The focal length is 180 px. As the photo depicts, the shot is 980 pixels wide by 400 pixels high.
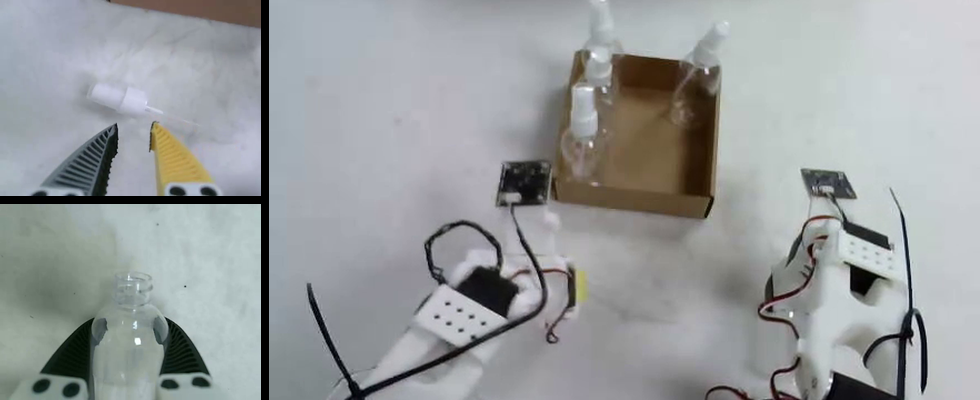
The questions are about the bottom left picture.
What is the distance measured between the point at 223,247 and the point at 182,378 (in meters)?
0.074

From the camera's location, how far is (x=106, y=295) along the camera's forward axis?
4.73 inches

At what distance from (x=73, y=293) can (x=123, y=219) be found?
2.20 inches

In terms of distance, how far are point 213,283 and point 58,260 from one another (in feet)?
0.314

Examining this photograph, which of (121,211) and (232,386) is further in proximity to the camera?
(232,386)

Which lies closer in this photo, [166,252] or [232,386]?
[166,252]

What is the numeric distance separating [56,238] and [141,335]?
0.077 m

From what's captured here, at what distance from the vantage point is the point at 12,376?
158 millimetres

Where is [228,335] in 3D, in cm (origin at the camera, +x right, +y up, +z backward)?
(6.7, -2.4, -13.1)

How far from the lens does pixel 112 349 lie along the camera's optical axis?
12.5 centimetres

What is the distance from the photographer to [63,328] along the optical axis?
5.27 inches

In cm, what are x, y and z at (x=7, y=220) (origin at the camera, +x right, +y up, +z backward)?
(-7.1, 4.6, -10.2)

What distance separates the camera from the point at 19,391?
0.070m

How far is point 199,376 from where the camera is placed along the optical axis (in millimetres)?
80

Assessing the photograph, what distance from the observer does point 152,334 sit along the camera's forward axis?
120 mm

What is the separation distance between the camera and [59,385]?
0.074 m

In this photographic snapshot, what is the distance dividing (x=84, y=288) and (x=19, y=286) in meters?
0.043

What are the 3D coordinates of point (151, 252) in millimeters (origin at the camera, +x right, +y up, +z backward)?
(10, 29, -107)

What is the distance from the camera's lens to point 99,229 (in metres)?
0.103

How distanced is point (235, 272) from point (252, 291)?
0.059 ft
